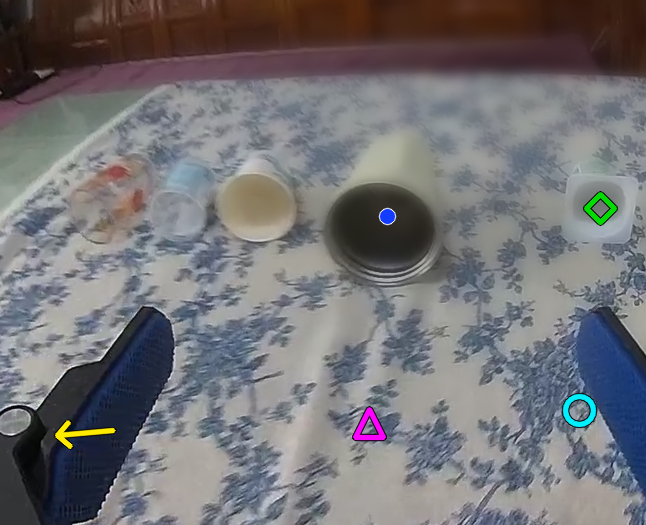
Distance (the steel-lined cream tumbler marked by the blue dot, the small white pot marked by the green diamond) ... 18.6 cm
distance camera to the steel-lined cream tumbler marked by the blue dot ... 41.6 cm
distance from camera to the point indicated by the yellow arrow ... 7.7 cm
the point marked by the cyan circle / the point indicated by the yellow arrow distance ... 29.9 cm
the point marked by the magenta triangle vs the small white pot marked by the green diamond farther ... the small white pot marked by the green diamond
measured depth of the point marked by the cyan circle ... 28.7 cm
